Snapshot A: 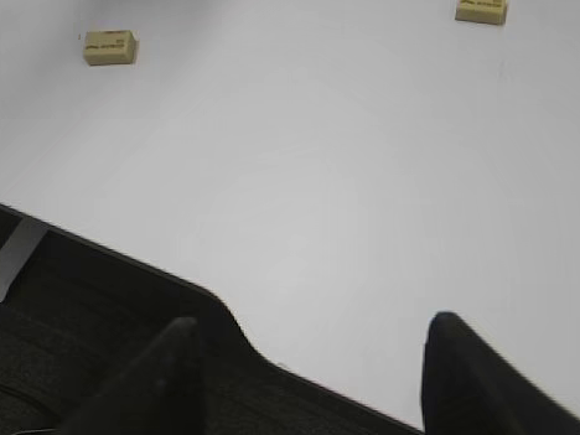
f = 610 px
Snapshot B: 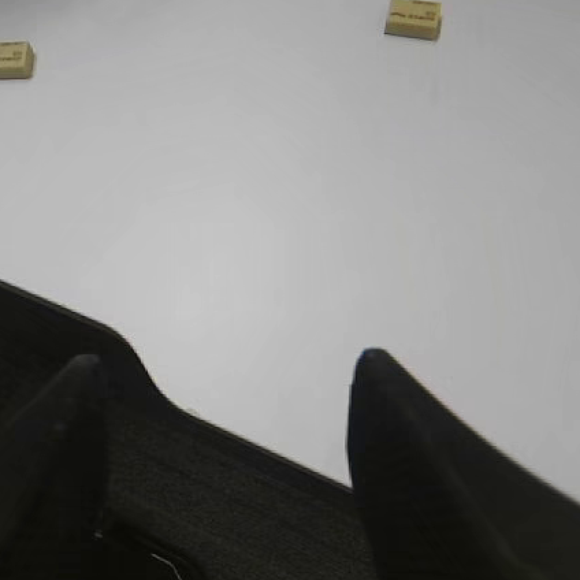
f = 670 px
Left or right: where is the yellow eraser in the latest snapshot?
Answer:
Right
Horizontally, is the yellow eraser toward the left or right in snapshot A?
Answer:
Right
